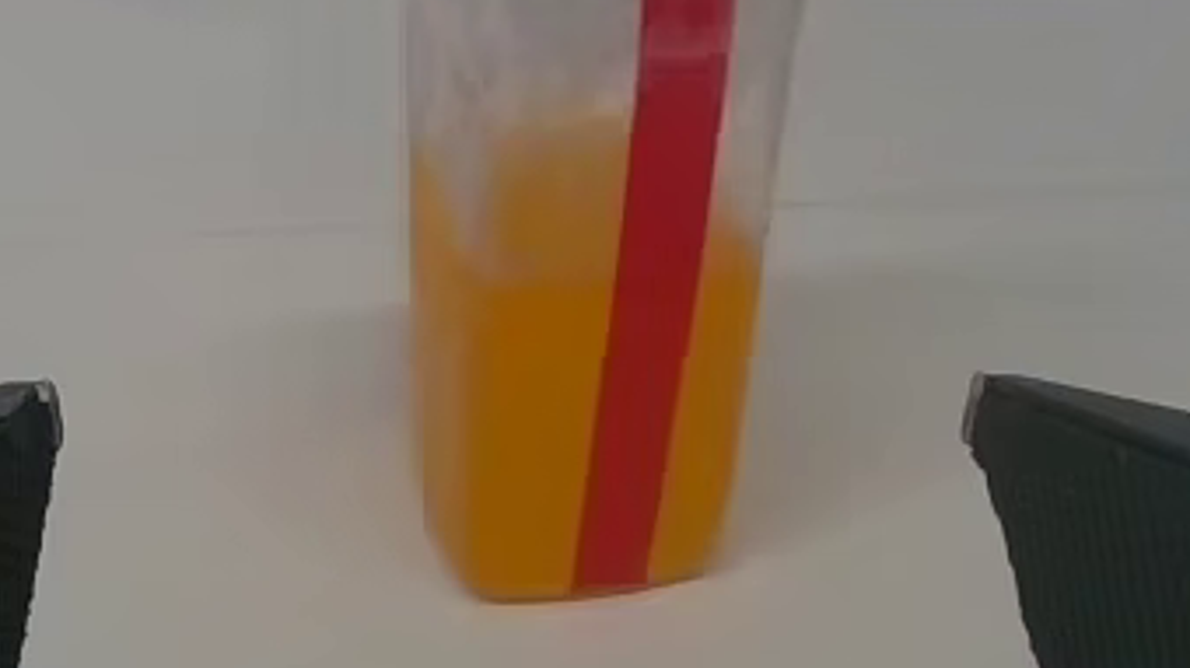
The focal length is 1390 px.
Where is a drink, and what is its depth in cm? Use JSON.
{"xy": [516, 379], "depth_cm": 18.8}
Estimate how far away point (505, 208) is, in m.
0.177
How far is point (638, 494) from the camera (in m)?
0.199
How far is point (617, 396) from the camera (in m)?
0.190
